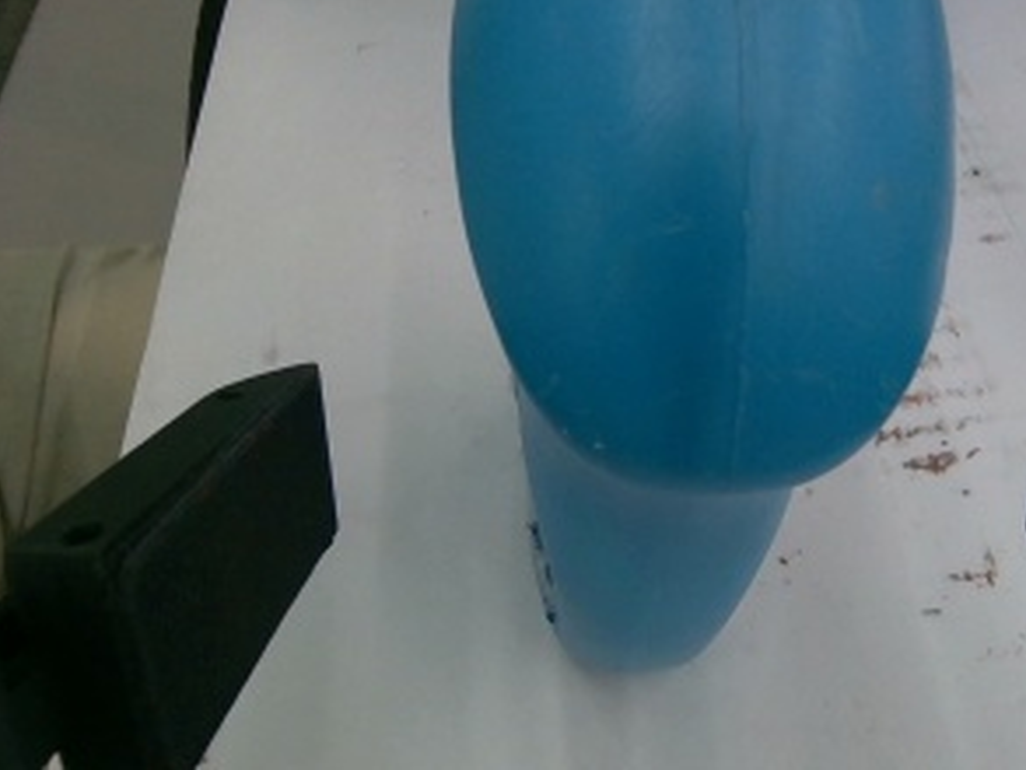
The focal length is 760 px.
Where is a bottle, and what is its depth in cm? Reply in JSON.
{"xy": [698, 211], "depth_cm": 6.3}
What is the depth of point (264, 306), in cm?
25.0
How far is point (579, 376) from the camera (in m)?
0.070
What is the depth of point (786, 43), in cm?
6.2
